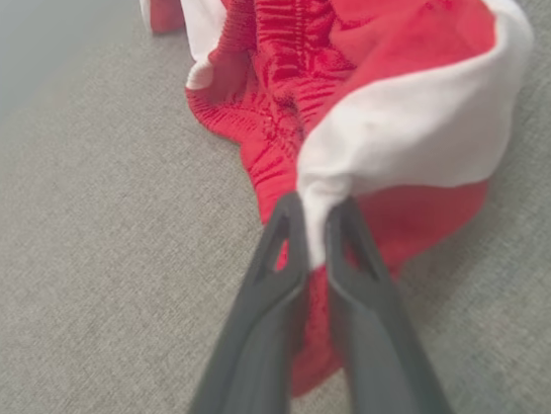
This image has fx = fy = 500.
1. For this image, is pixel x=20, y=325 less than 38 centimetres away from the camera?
yes
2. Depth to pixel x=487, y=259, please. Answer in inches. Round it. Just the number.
6
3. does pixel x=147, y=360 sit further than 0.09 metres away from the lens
yes
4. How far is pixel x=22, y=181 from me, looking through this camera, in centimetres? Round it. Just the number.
29
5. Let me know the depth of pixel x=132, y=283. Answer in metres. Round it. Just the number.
0.20
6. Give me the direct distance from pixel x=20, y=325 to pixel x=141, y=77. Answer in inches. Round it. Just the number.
6
